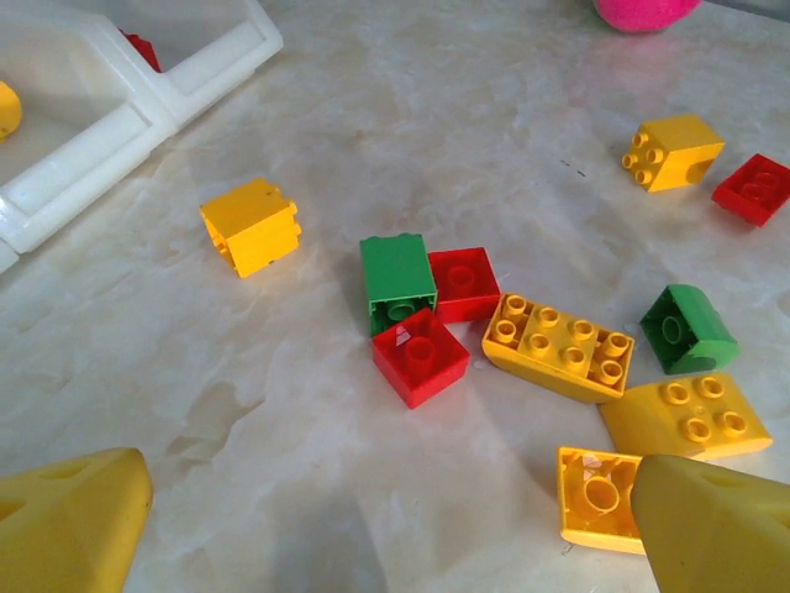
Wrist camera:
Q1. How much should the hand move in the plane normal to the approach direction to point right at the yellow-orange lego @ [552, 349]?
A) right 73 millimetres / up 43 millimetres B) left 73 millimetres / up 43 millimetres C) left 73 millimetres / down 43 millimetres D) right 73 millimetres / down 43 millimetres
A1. D) right 73 millimetres / down 43 millimetres

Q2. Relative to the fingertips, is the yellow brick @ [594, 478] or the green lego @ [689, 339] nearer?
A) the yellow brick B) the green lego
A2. A) the yellow brick

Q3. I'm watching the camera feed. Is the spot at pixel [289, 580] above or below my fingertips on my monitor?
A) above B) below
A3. B) below

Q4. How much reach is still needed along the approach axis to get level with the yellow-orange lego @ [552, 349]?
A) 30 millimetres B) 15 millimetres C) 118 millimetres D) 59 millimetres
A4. C) 118 millimetres

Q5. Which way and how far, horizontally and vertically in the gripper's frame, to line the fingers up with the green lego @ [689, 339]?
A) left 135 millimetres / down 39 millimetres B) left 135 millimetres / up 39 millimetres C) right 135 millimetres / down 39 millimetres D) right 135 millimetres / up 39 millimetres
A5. C) right 135 millimetres / down 39 millimetres

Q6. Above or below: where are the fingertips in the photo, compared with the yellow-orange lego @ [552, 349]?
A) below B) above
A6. A) below

